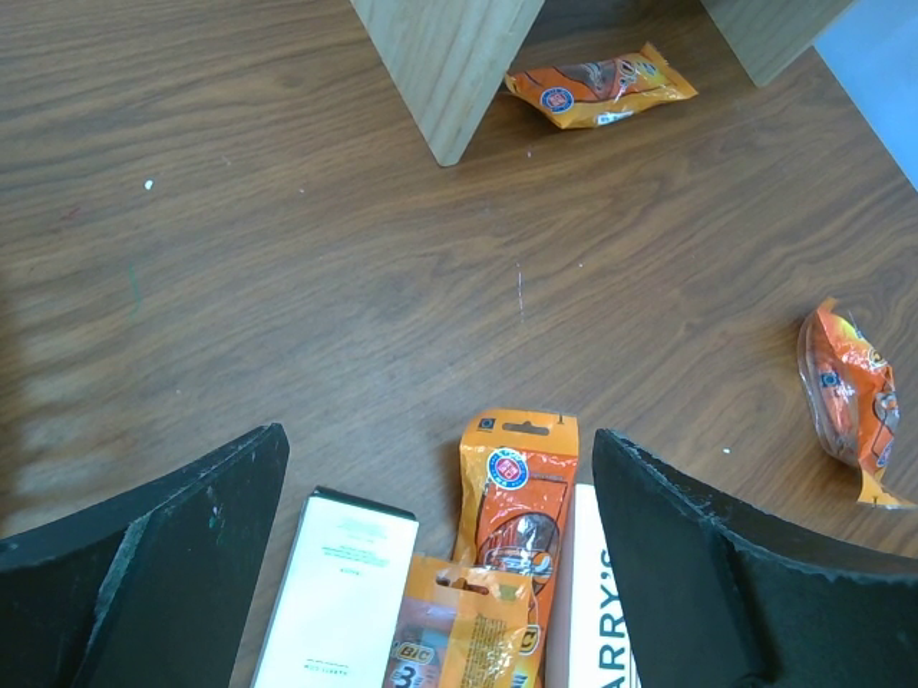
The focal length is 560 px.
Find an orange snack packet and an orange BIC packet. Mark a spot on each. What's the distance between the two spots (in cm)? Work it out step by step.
Orange snack packet: at (849, 386), depth ≈ 44.3 cm
Orange BIC packet: at (518, 452), depth ≈ 32.3 cm
Offset in the image plane ≈ 27.8 cm
Depth offset = 44.3 − 32.3 = 12.0 cm
Straight-line distance = √(offset in the image plane² + depth offset²) = √(27.8² + 12.0²) = 30.3 cm
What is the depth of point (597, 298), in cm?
41.5
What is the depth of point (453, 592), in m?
0.292
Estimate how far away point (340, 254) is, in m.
0.356
